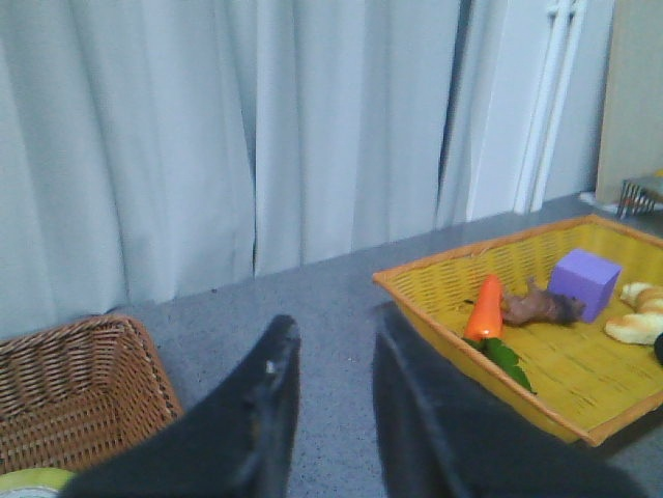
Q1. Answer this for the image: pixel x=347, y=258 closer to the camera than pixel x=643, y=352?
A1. No.

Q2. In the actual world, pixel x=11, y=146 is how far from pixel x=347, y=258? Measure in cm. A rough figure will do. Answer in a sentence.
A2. Measured in 3D, the distance from pixel x=11, y=146 to pixel x=347, y=258 is 45 centimetres.

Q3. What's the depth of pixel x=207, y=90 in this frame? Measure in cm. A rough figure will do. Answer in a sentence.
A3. The estimated depth of pixel x=207, y=90 from the camera is 56 centimetres.

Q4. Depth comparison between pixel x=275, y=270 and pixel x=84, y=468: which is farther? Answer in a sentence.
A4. Of pixel x=275, y=270 and pixel x=84, y=468, the one farther from the camera is pixel x=275, y=270.

